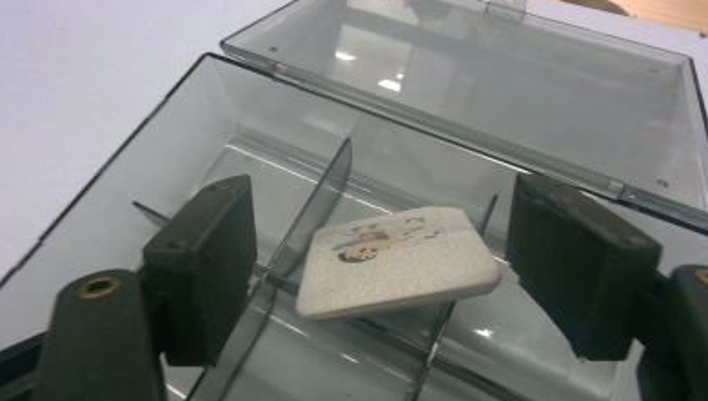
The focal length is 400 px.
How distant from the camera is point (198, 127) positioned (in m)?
0.162

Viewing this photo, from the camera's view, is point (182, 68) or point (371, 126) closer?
point (371, 126)

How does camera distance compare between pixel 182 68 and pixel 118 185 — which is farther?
pixel 182 68

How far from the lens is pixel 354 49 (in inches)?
8.42

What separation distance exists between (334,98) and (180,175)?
0.074 metres

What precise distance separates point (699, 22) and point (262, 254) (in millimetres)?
274

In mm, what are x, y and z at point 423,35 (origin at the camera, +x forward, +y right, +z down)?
(217, 38, -91)

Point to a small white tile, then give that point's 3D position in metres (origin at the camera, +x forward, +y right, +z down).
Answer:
[396, 264], at (0.118, 0.013, 0.019)

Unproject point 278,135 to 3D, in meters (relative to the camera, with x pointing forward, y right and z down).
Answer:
(0.183, -0.035, -0.030)

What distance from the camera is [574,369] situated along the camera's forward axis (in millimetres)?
135

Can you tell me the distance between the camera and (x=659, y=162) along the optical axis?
6.75 inches

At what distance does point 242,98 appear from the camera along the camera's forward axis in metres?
0.167

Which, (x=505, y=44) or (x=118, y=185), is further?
(x=505, y=44)

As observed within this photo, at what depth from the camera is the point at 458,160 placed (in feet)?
0.453

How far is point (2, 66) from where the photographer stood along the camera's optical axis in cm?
22.2

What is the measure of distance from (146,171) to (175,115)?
0.077ft

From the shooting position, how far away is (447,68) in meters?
0.205

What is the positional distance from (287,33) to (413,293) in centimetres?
17.3

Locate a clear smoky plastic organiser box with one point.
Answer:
(153,169)
